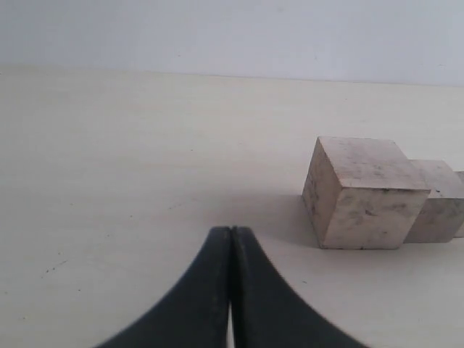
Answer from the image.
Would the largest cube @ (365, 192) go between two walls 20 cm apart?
yes

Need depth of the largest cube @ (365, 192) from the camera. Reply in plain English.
The z-distance from the camera to the largest cube @ (365, 192) is 29 cm.

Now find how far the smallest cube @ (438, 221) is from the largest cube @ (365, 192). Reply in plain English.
The largest cube @ (365, 192) and the smallest cube @ (438, 221) sit about 9 cm from each other.

